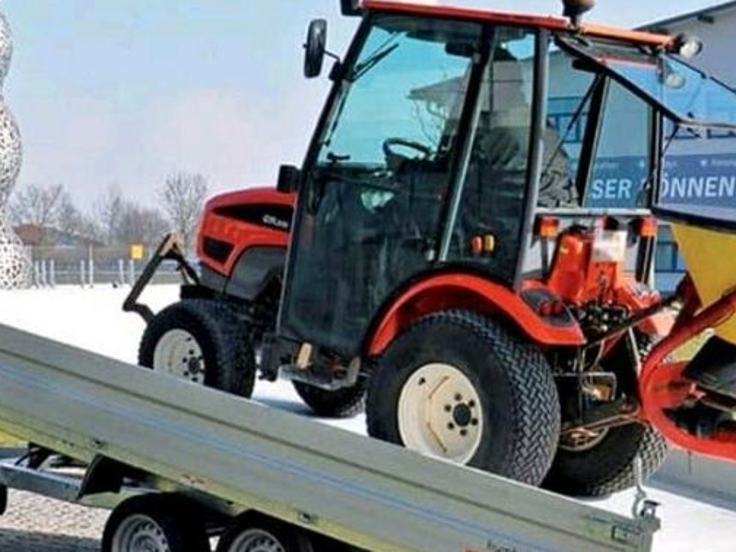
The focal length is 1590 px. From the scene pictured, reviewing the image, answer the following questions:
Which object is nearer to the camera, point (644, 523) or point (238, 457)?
point (644, 523)

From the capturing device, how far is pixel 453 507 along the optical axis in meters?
6.13

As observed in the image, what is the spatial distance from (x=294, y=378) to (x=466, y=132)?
1.53m

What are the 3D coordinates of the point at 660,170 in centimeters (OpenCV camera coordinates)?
(141, -51, 762)

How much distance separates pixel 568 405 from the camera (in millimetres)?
7074

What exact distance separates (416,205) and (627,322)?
1.06 m

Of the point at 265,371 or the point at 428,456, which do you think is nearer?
the point at 428,456

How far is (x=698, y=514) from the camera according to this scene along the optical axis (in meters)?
7.70

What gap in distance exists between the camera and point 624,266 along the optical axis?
732cm

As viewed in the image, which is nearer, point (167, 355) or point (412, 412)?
point (412, 412)

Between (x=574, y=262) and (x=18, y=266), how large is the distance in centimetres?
2268

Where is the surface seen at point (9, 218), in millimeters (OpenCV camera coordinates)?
(-6448, -1035, 28915)

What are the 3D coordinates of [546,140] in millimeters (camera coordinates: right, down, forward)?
(792, -598, 7036)

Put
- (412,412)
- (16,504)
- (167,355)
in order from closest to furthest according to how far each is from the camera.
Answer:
(412,412)
(167,355)
(16,504)

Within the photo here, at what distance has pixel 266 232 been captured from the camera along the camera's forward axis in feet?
26.2

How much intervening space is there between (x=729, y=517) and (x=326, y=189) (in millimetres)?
2530

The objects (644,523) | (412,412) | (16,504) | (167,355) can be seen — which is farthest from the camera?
(16,504)

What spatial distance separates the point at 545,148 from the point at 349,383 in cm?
142

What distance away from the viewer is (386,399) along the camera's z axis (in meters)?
6.84

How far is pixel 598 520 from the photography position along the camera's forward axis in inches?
223

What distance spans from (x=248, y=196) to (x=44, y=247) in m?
61.4

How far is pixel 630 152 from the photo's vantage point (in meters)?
7.47

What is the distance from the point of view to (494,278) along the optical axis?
268 inches
